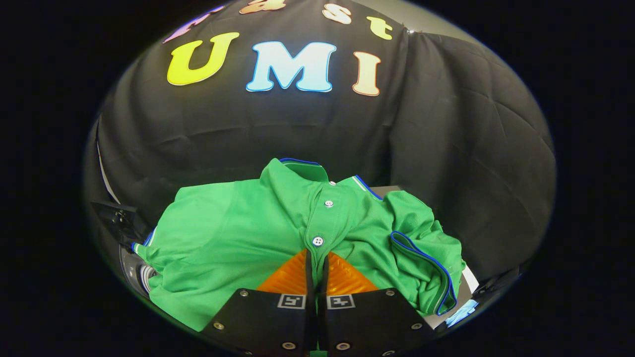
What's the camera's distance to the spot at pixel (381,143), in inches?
32.2 inches.
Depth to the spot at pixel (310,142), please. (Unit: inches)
28.2 inches.
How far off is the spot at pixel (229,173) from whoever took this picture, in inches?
26.4 inches.
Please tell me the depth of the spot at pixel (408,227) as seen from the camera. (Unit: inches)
6.6 inches.
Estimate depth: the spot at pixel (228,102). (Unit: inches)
19.2 inches.
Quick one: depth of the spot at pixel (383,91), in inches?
25.2 inches.
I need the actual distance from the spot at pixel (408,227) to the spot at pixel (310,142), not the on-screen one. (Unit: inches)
25.1 inches.
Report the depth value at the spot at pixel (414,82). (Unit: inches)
22.0 inches.
